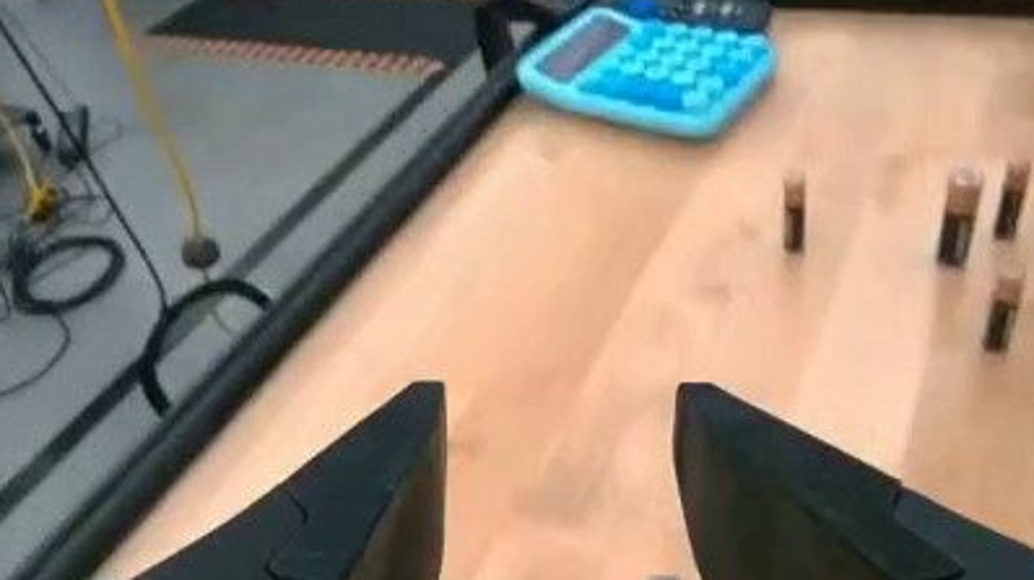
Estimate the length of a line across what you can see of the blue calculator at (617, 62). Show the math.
Real size ≈ 17.0 cm
Opposite edges: (526, 56), (773, 73)
Size in pixels = √((773 − 526)² + (73 − 56)²) = 248 px
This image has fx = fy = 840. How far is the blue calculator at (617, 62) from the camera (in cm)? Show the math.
Depth = focal length × real size / size in pixels = 840 × 17.0 / 248 = 57.6 cm
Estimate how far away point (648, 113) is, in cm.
53.7
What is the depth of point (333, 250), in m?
0.494
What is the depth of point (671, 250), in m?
0.462
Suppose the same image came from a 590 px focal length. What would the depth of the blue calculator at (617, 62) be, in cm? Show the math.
Depth = focal length × real size / size in pixels = 590 × 17.0 / 248 = 40.4 cm
